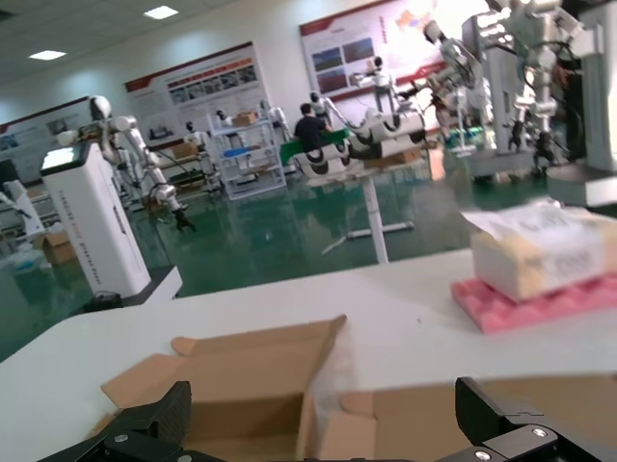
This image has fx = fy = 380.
The white package @ (x=540, y=255) is how far from the point at (x=231, y=101)? Measure in cm. Digits only.
653
Farther one, the white package @ (x=540, y=255) or the point at (x=440, y=311)?
point at (x=440, y=311)
How far away does the point at (x=433, y=28) sit from the point where this was shot? Measure in cm. Digits only.
299
Find the depth of the point at (x=359, y=74). Measure in cm. Digits only.
602
What is the true 3D distance from the point at (x=440, y=311) to the point at (x=319, y=230)? Measure in cm. Digits only.
294
Of the point at (x=315, y=435) and the point at (x=562, y=273), which is a longer way from the camera?
point at (x=562, y=273)
How do the point at (x=319, y=230) and the point at (x=231, y=101) compare, which is closer to the camera?
point at (x=319, y=230)
How far is the point at (x=315, y=435) from the point at (x=359, y=74)? Measure in cm. Digits only.
633
